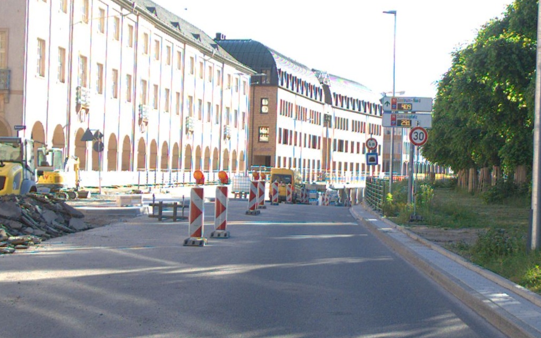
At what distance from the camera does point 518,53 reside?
3394 cm

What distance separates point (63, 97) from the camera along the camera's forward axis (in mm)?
52737

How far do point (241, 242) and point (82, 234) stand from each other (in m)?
3.86

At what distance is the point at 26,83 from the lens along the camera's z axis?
47.0 m

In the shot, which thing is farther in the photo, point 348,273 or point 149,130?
point 149,130

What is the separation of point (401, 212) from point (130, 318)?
18204mm

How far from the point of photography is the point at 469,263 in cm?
1363

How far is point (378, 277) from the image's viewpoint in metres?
13.2

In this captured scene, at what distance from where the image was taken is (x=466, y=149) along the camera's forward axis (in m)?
50.8

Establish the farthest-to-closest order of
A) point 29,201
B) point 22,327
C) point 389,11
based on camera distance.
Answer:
point 389,11
point 29,201
point 22,327

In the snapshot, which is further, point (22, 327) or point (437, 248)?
point (437, 248)

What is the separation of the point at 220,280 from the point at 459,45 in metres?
53.0

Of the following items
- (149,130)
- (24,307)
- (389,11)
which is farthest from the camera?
(149,130)

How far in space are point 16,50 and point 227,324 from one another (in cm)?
4098

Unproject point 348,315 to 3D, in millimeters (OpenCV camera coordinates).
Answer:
(873, 1573, 9611)

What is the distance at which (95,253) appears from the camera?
15997 millimetres

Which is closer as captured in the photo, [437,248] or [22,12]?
[437,248]

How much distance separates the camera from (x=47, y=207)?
21488 mm

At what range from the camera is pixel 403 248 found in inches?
698

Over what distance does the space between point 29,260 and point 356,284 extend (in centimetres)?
572

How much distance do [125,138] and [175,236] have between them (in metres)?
48.0

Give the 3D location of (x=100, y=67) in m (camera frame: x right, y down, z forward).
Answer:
(-11.79, -6.70, 60.29)

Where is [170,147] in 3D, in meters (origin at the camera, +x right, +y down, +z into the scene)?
(-9.01, -1.85, 78.02)
